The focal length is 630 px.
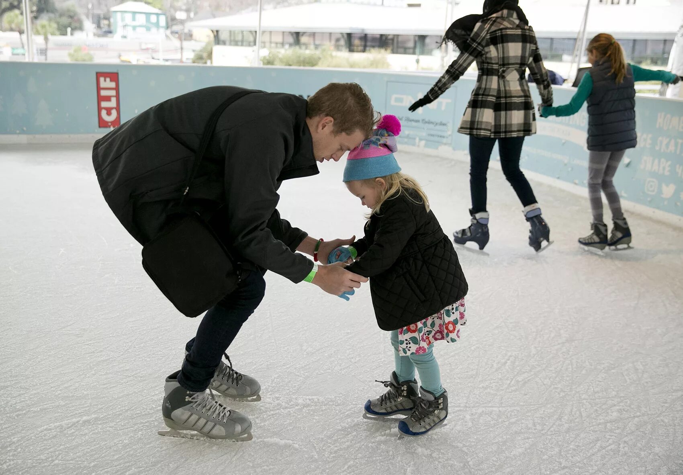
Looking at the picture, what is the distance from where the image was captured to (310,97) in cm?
138

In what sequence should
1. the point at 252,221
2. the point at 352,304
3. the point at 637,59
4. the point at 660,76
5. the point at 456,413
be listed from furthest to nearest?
the point at 637,59, the point at 660,76, the point at 352,304, the point at 456,413, the point at 252,221

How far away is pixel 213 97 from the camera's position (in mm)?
1337

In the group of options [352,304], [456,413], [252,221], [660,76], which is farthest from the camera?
[660,76]

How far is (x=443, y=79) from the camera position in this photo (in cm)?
304

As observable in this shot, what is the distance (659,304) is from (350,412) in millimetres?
1592

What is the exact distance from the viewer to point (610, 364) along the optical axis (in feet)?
6.81

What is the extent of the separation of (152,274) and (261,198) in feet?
1.00

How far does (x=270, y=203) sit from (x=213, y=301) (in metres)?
0.26

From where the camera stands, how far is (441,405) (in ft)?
5.39

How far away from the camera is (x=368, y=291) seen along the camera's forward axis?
2.70m

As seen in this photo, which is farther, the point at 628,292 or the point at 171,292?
the point at 628,292

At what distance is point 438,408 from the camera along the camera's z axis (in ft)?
5.38

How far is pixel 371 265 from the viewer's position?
1.48 metres

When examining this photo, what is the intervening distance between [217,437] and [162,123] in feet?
2.58

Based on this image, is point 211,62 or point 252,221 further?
point 211,62

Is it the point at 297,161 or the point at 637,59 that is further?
the point at 637,59

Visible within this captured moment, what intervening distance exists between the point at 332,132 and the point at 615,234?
2460 mm

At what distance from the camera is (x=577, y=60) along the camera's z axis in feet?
19.0

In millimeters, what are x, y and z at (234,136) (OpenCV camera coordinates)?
(-215, -204, 1261)

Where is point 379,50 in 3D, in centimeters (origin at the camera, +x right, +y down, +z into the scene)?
(43, -212, 712)

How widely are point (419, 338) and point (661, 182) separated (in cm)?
296

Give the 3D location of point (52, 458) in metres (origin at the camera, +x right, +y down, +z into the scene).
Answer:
(-0.67, 0.52, 1.46)
